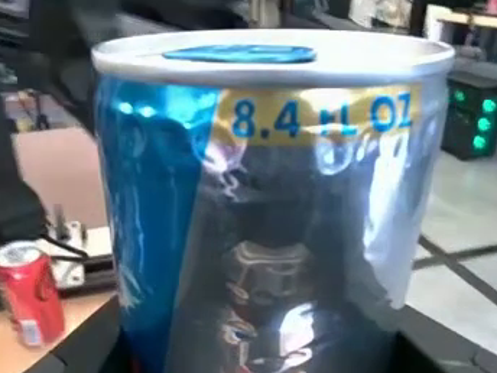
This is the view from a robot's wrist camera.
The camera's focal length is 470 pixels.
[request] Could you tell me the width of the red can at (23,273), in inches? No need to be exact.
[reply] About 2 in.
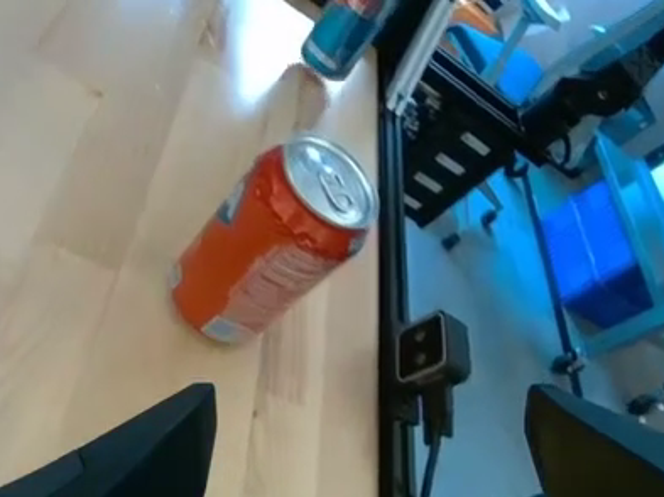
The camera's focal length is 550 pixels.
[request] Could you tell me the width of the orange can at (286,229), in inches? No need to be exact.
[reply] About 2 in.
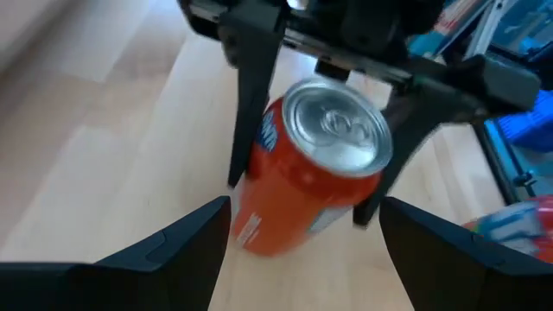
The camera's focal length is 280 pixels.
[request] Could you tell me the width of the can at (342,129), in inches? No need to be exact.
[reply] About 2 in.
